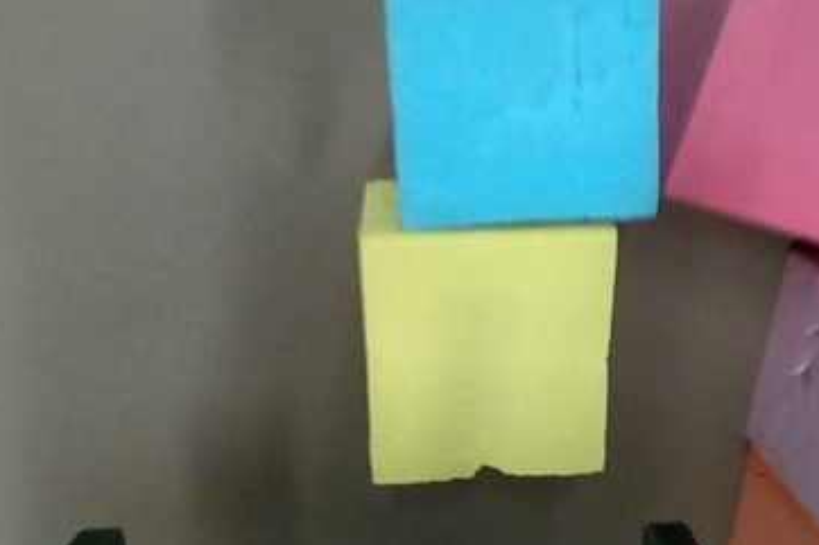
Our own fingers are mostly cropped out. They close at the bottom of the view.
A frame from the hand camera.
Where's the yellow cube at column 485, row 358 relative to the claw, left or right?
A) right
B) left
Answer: A
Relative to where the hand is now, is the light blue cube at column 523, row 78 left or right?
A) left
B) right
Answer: B
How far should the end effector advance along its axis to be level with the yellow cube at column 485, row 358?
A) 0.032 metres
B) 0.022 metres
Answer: A
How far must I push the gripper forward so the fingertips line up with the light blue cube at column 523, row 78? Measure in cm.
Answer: 1.7 centimetres
